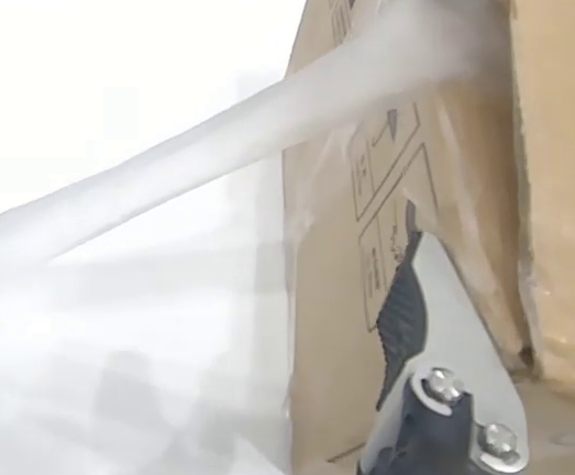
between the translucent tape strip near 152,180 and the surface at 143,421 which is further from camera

surface at 143,421

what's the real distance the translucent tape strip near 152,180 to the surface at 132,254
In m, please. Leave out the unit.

0.097

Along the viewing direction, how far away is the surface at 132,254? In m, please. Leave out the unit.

0.274

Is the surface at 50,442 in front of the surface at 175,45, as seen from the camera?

Yes.

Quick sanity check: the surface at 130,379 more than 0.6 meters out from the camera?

No.

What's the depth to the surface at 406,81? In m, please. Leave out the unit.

0.170

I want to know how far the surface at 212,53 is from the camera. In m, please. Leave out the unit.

0.368

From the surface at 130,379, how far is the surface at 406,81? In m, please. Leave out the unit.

0.172

